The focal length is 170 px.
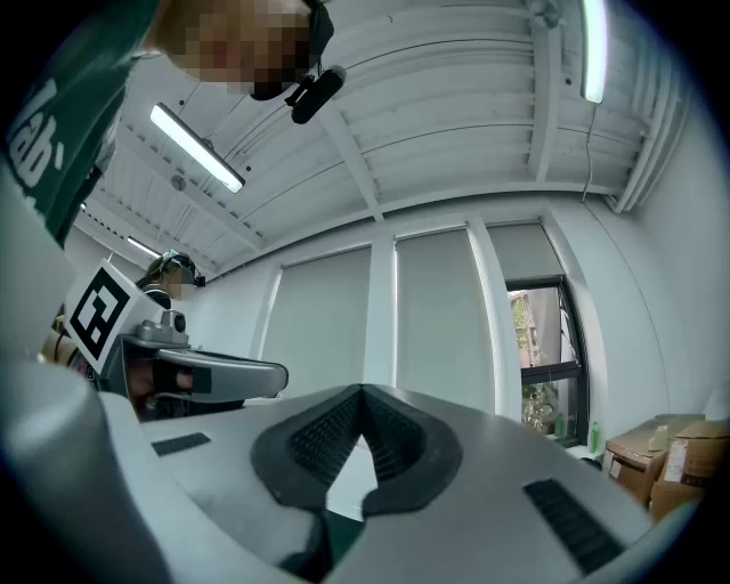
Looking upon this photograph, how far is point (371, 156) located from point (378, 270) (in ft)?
3.28

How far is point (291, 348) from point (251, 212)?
1718 millimetres

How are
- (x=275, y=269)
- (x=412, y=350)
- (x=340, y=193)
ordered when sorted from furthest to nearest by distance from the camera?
(x=275, y=269) → (x=340, y=193) → (x=412, y=350)

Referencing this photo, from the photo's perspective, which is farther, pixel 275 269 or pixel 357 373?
pixel 275 269

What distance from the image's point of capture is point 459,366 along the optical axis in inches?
43.33

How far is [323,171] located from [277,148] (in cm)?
46.3

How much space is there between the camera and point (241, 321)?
6.787 ft

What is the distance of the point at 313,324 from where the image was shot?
1721 millimetres

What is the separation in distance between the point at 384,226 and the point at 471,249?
85.0 centimetres

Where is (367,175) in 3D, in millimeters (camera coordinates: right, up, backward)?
(15, 1078, -1336)

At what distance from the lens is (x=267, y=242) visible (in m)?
2.23

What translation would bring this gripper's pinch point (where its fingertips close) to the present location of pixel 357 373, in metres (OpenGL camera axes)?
(-0.063, -0.576, -1.250)

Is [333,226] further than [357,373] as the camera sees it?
Yes

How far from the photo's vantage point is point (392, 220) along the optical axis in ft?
5.36

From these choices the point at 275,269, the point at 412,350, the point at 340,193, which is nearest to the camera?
the point at 412,350

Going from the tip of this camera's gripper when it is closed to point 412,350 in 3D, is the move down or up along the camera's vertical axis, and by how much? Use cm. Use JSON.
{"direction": "down", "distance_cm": 35.8}

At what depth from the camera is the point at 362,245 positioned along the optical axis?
1818 mm

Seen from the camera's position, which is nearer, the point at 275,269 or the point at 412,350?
the point at 412,350

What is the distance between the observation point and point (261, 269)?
2310 mm

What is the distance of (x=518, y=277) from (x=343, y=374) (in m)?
1.68

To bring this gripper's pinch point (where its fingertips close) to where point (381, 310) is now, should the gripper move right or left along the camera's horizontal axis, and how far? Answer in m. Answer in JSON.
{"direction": "right", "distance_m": 0.126}

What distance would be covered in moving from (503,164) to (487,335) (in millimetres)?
1500

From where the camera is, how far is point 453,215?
139.1 centimetres

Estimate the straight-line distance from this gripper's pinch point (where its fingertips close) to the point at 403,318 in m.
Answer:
1.33

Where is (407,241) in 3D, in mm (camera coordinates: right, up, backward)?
(421, 568, -1673)

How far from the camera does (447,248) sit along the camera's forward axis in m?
1.48

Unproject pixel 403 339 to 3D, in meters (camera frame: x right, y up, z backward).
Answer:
(0.295, -0.334, -1.335)
